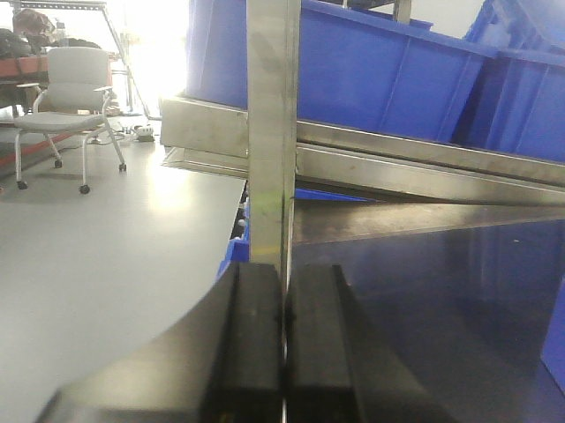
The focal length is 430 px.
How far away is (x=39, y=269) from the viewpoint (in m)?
1.89

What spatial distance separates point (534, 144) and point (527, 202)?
10.4 centimetres

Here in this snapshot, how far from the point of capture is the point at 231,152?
63.0 cm

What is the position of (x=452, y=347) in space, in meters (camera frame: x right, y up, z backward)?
(0.129, -0.113, -0.316)

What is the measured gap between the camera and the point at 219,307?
93 mm

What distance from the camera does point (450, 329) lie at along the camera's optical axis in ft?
1.11

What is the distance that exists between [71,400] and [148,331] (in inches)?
62.17

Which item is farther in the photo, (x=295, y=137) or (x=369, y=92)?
(x=369, y=92)

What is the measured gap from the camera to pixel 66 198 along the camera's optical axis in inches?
105.95

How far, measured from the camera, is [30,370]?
133.0 centimetres

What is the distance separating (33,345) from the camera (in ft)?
4.72

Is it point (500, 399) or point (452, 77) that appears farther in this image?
point (452, 77)

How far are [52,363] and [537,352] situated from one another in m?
1.43

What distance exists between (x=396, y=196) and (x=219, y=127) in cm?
26.9

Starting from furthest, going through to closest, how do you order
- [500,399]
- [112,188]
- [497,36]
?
1. [112,188]
2. [497,36]
3. [500,399]

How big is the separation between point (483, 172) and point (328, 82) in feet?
0.86

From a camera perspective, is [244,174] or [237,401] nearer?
[237,401]

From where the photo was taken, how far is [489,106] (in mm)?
688

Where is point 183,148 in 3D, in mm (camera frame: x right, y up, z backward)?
(-133, 64, -647)

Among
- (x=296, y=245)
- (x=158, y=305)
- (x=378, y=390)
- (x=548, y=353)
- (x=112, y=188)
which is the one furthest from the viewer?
(x=112, y=188)

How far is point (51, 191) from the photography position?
9.222 feet

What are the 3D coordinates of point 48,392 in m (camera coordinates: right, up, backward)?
(-0.642, -0.581, -1.260)

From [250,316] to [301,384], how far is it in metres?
0.02
